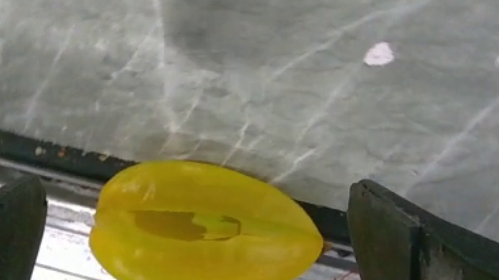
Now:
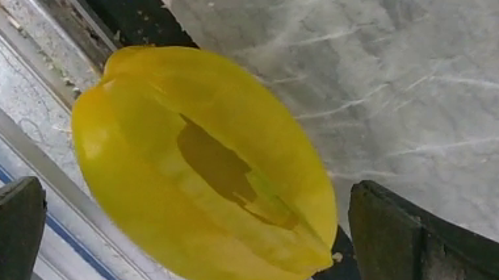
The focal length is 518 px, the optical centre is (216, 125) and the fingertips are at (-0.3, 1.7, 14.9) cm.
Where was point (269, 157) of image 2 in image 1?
[207, 198]
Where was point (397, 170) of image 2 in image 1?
[313, 145]
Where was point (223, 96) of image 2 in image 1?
[155, 184]
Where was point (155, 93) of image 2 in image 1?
[111, 209]
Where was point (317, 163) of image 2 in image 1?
[255, 181]
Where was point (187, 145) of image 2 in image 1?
[146, 225]
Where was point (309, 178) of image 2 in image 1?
[250, 193]
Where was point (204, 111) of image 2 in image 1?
[147, 200]
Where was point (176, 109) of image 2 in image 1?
[125, 210]
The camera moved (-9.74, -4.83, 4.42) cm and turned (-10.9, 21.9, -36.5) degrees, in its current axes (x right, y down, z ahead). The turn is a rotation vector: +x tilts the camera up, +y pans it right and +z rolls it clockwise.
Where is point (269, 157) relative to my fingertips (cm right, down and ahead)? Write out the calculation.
In image 1: (207, 198)
Lens distortion: small
With the camera's turn undone = (207, 198) rotated by (10.9, -21.9, 36.5) degrees = (-3, 20)
Disparity in x = -3 - 269 = -272 px
Pixels from centre = -3 - 216 = -219 px
Depth = (focal length × move right - pixels from centre × move ahead) / disparity = (518 × (-9.74) - (-219) × 4.42) / (-272) = (-5045.32 - (-967.98)) / (-272) = -4077.34 / (-272) = 15.0 cm
Right of the camera = (x - centre x) × depth / focal length = (269 - 216) × 15.0 / 518 = 1.5 cm
Down from the camera = (y - centre y) × depth / focal length = (157 - 125) × 15.0 / 518 = 0.9 cm
Offset = (right, down, depth) - fingertips = (1.5, 0.9, 15.0) - (-0.3, 1.7, 14.9) = (1.8, -0.8, 0.1) cm
Would the fingertips close on that exact spot? maybe
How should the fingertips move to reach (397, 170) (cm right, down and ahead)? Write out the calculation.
In image 1: (313, 145)
Lens distortion: small
With the camera's turn undone = (313, 145) rotated by (10.9, -21.9, 36.5) degrees = (125, 43)
Disparity in x = 125 - 397 = -272 px
Pixels from centre = 125 - 216 = -91 px
Depth = (focal length × move right - pixels from centre × move ahead) / disparity = (518 × (-9.74) - (-91) × 4.42) / (-272) = (-5045.32 - (-402.22)) / (-272) = -4643.1 / (-272) = 17.1 cm
Right of the camera = (x - centre x) × depth / focal length = (397 - 216) × 17.1 / 518 = 6.0 cm
Down from the camera = (y - centre y) × depth / focal length = (170 - 125) × 17.1 / 518 = 1.5 cm
Offset = (right, down, depth) - fingertips = (6.0, 1.5, 17.1) - (-0.3, 1.7, 14.9) = (6.3, -0.2, 2.2) cm
Would the fingertips close on that exact spot? no
